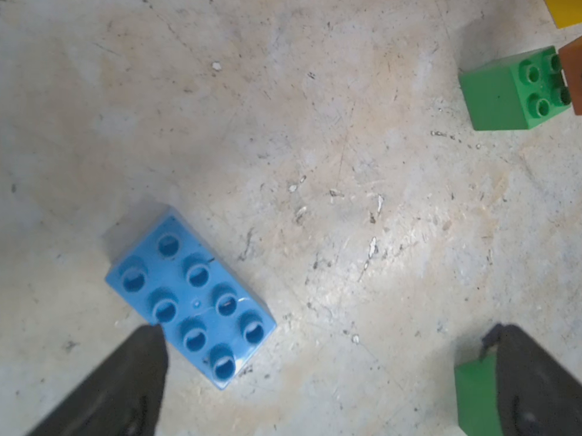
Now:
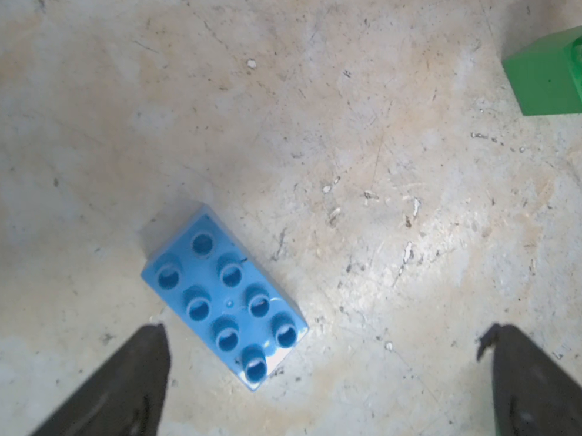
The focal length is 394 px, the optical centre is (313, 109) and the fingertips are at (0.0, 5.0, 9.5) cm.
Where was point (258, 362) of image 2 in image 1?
[226, 361]
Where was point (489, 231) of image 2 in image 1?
[449, 224]
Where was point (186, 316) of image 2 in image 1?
[152, 318]
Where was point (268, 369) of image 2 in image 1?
[237, 367]
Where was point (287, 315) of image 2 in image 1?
[255, 313]
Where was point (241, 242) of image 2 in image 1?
[208, 243]
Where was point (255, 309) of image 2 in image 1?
[222, 308]
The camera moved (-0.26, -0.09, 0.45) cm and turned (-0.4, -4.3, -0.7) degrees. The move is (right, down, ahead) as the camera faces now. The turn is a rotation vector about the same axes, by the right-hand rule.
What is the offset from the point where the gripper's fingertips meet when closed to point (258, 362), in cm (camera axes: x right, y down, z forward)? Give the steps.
Match in image 1: (226, 361)
Lens distortion: small
Corrected for the turn = (226, 361) rotated by (0.4, 4.3, 0.7) degrees = (254, 353)
Disparity in y = 353 − 362 = -9 px, too small to triangulate
Depth ≈ 15.4 cm
Right of the camera ≈ -2.2 cm
Down from the camera ≈ 9.3 cm
Offset = (right, down, depth) − fingertips = (-2.2, 9.3, 15.4) − (0.0, 5.0, 9.5) = (-2.2, 4.3, 5.9) cm
Between the fingers? no
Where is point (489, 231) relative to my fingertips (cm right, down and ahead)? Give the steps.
Match in image 1: (449, 224)
Lens distortion: small
Corrected for the turn = (449, 224) rotated by (0.4, 4.3, 0.7) degrees = (481, 226)
Disparity in x = 481 − 489 = -8 px, too small to triangulate
Depth ≈ 20.5 cm
Right of the camera ≈ 9.1 cm
Down from the camera ≈ 5.9 cm
Offset = (right, down, depth) − fingertips = (9.1, 5.9, 20.5) − (0.0, 5.0, 9.5) = (9.1, 0.9, 11.0) cm
Between the fingers? no
